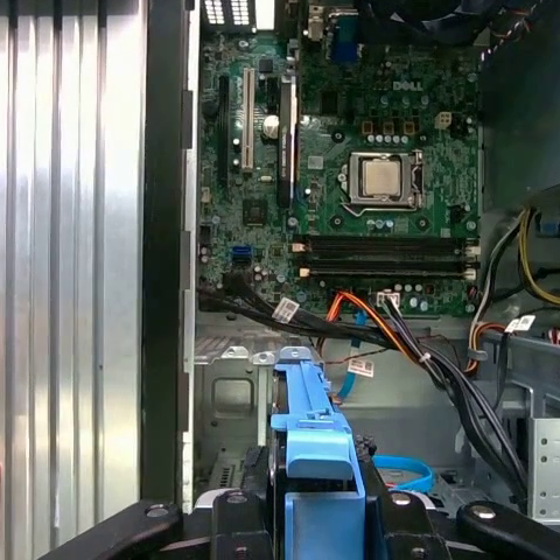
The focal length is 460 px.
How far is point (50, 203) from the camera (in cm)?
41.4
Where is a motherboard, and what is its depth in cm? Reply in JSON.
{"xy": [340, 145], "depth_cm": 40.2}
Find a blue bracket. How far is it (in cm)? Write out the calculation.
Location: (323, 522)
Edges: (285, 464), (356, 457)
Size in the image = √((356 - 285)² + (464 - 457)²) = 71 px
True size ≈ 1.9 cm
Depth = focal length · true size / size in the image = 460 · 1.9 / 71 = 12.3 cm
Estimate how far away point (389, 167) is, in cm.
39.9
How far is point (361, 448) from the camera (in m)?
0.153
